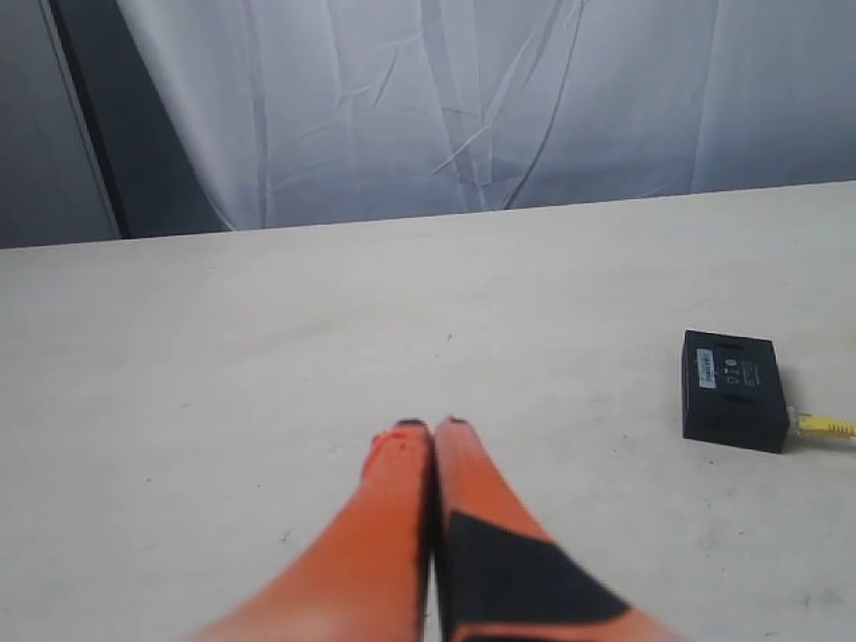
For alignment with the box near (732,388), what lateral step should the arm take?
A: 18 cm right
B: 18 cm left
A: 18 cm right
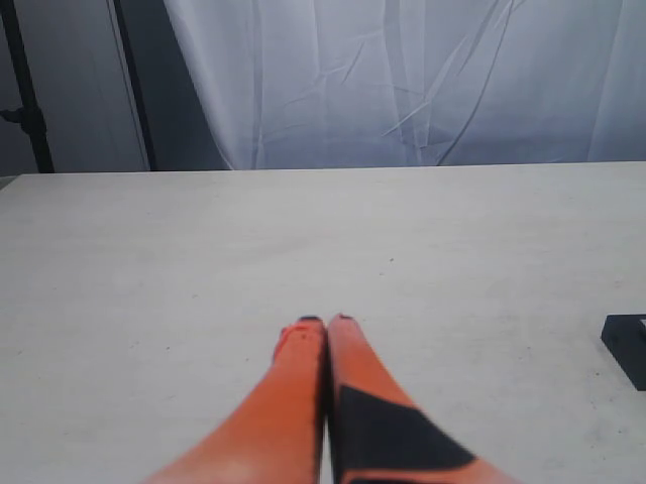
For alignment with the box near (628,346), what lateral step should the arm take?
A: 22 cm right
B: 22 cm left
A: 22 cm right
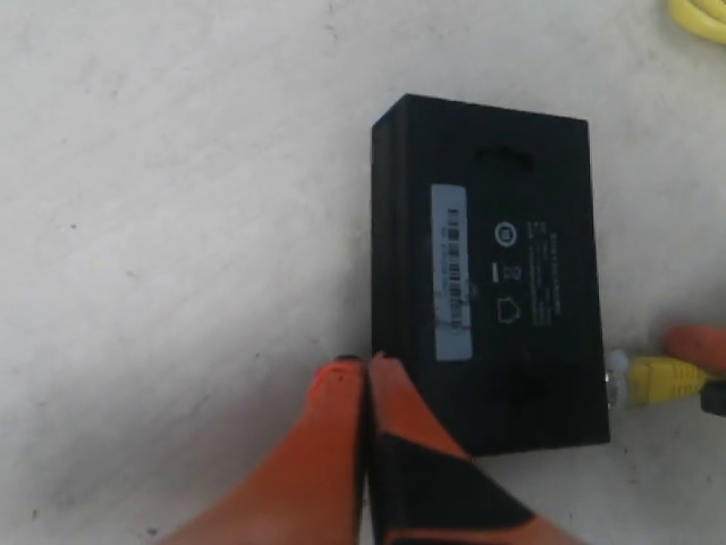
For alignment with the box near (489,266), what lateral step should the arm take?
A: 3 cm left
B: 3 cm right
B: 3 cm right
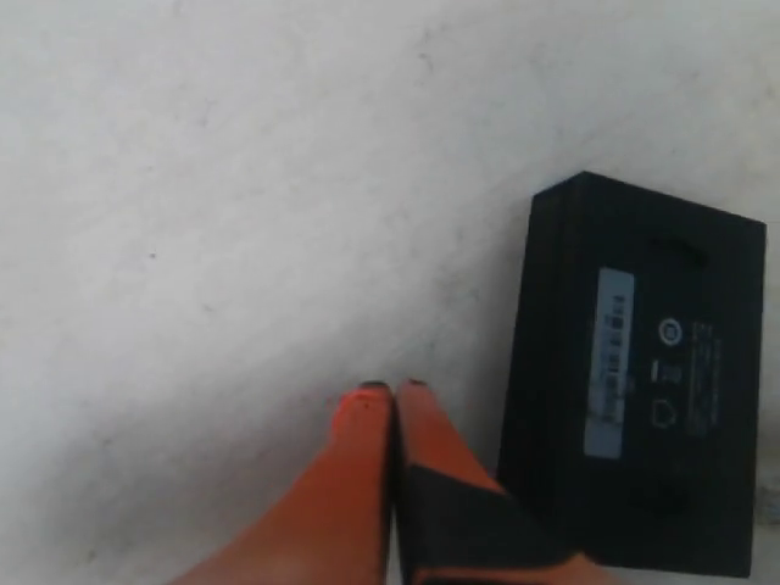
For alignment with the black network box near (633,444), what lateral step should the arm take?
A: 5 cm left
B: 5 cm right
B: 5 cm right
